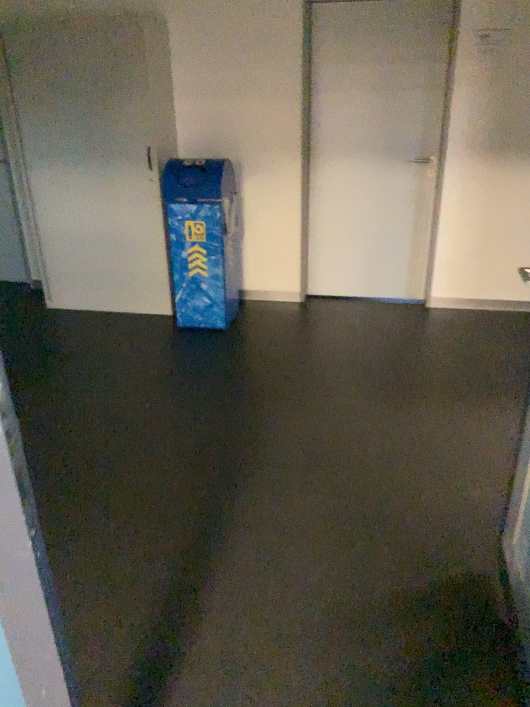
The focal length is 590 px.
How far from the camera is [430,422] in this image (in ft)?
9.44

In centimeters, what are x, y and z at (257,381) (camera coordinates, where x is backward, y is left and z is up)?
(-332, 4, -20)

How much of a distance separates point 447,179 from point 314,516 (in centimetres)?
268

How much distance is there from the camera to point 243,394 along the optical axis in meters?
3.18

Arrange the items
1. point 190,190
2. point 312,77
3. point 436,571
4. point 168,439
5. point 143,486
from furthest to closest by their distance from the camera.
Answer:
1. point 312,77
2. point 190,190
3. point 168,439
4. point 143,486
5. point 436,571

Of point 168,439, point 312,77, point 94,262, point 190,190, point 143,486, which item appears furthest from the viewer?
point 94,262

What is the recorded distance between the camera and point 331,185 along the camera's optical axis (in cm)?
428

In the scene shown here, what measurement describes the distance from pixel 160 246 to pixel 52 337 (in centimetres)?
96

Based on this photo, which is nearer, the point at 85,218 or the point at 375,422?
the point at 375,422

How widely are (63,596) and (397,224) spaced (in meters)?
3.35

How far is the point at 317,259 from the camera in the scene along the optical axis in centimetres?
451

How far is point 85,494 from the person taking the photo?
7.87 ft

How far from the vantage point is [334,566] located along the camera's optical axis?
6.62 ft

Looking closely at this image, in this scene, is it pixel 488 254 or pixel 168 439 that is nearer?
pixel 168 439

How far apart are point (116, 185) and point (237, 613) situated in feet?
9.93

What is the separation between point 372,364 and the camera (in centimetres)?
347

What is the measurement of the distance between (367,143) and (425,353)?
156 centimetres

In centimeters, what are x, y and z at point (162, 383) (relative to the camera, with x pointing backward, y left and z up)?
(-331, 56, -21)

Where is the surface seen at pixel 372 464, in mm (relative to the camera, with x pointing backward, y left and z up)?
(-2572, -474, -514)

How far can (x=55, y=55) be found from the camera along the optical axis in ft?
12.2

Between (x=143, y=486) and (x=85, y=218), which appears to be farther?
(x=85, y=218)

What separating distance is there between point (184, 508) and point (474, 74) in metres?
3.16

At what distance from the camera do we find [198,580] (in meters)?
1.97
